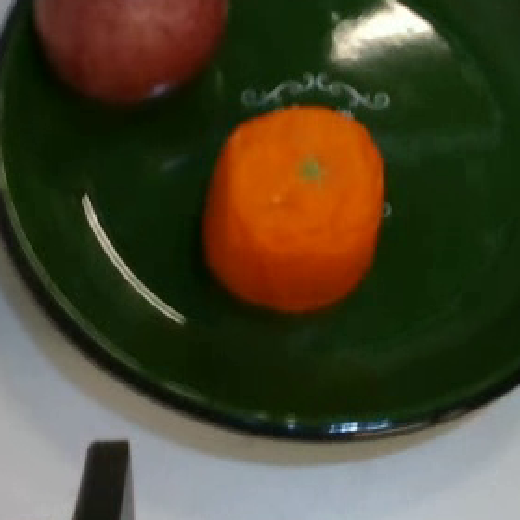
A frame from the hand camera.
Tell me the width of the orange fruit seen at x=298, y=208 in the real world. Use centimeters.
Around 6 cm, I'd say.

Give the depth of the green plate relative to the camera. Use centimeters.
Looks like 42 cm.

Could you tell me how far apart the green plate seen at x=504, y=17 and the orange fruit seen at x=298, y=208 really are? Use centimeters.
Around 13 cm.

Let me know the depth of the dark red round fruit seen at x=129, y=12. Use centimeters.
Roughly 37 cm from the viewpoint.

